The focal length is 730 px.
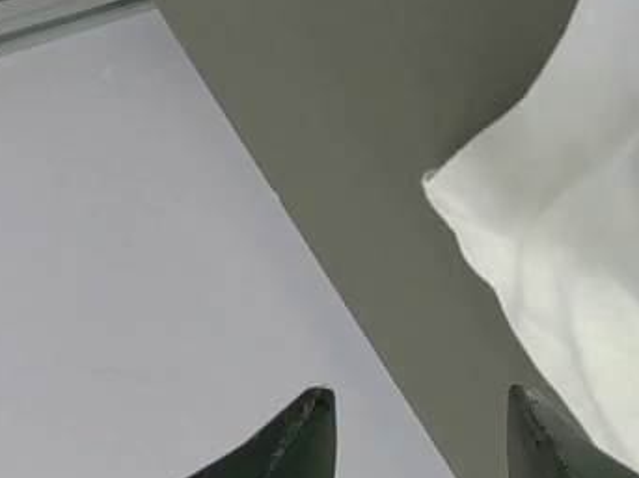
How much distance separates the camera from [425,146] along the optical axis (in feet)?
0.74

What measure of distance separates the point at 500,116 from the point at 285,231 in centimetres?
22.6

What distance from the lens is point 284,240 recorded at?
0.41m

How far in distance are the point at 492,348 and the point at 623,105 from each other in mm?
110

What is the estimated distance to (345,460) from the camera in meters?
0.37

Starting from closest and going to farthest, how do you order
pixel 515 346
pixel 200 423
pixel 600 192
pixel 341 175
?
pixel 600 192 → pixel 515 346 → pixel 341 175 → pixel 200 423

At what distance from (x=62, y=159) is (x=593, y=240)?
0.29m

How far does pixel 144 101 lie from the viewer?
1.342ft

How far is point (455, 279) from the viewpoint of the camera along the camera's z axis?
0.797ft

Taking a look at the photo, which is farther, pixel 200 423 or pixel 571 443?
pixel 200 423

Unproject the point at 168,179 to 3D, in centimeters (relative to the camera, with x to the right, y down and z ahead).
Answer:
(-7.8, -3.0, 39.9)

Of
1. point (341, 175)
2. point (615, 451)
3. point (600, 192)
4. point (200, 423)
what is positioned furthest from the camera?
point (200, 423)

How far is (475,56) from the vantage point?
191 millimetres

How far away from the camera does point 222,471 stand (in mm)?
98

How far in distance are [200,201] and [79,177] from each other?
60mm

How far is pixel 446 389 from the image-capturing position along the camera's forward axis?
0.928 ft

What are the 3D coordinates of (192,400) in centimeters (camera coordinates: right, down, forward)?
(-6.2, 8.1, 36.5)

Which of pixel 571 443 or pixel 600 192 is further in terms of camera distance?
pixel 600 192

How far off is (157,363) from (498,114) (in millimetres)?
235

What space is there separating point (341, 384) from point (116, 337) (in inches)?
4.56

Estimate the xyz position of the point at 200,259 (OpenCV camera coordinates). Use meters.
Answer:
(-0.061, 0.011, 0.389)

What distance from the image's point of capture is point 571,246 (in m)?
0.19
